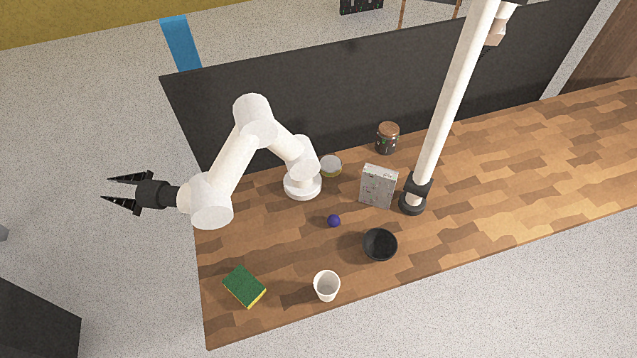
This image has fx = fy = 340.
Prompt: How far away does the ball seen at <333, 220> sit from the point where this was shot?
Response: Around 105.7 centimetres

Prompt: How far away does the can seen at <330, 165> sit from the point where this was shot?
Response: Around 120.1 centimetres

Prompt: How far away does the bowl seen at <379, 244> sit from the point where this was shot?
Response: Around 104.2 centimetres

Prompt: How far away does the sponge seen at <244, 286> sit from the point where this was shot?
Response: Around 94.5 centimetres

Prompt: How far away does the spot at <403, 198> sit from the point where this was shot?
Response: Around 110.9 centimetres

